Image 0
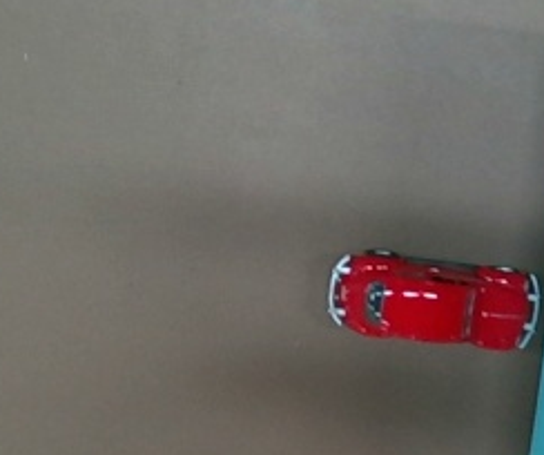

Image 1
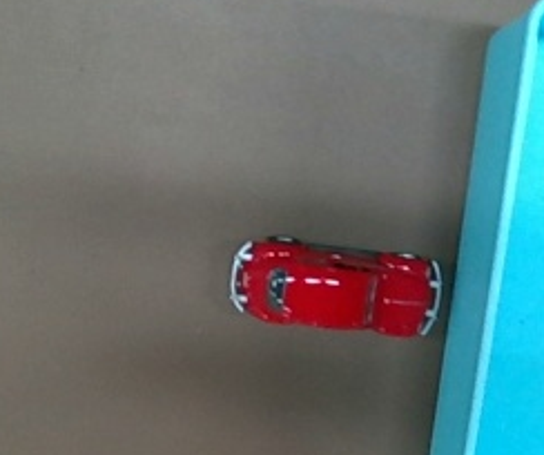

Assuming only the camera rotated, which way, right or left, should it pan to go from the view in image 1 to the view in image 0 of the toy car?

left

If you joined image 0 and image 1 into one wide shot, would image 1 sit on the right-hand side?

yes

